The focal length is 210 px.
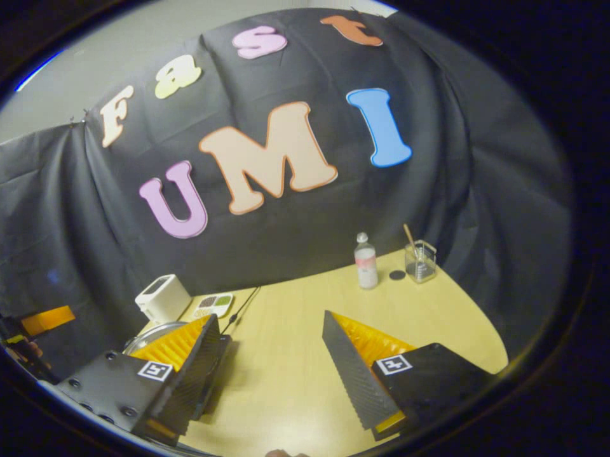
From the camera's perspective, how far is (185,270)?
720 mm

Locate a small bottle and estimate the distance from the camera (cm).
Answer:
(366, 260), 53.7 cm

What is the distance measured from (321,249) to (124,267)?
93.1cm

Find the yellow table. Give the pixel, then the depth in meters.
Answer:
(305,329), 0.484 meters

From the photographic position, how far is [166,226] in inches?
25.42

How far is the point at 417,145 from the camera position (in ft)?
1.86

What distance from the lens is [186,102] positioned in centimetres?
47.5

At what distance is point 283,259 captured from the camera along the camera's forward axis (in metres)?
0.71

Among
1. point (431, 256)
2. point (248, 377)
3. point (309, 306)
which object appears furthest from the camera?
point (309, 306)

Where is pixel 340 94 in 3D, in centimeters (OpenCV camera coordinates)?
(13.8, -47.3, 50.6)

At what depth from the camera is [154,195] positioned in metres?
0.60

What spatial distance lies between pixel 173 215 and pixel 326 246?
0.57m

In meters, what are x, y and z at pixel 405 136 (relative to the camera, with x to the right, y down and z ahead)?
(0.352, -0.341, 0.558)

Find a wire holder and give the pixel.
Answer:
(420,260)

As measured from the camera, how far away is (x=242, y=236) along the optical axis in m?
0.67

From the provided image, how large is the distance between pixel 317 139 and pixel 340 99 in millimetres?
179

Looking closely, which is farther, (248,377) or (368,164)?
(368,164)

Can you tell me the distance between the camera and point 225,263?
0.71 m

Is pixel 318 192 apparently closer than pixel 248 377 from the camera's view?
No

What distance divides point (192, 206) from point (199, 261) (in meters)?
0.25
